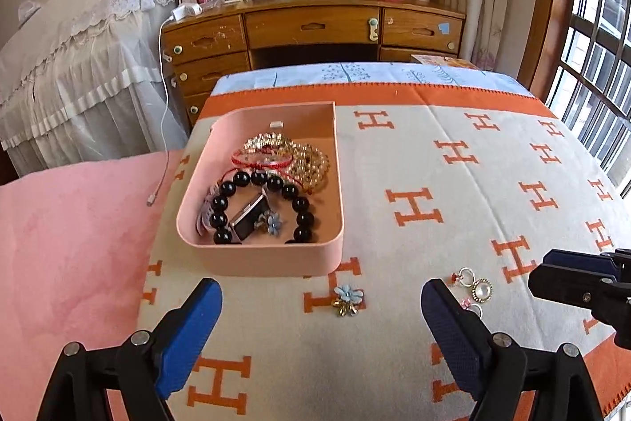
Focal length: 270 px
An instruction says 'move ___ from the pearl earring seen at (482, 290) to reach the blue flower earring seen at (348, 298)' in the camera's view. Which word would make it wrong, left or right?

Right.

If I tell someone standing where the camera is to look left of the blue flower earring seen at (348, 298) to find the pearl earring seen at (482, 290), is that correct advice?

No.

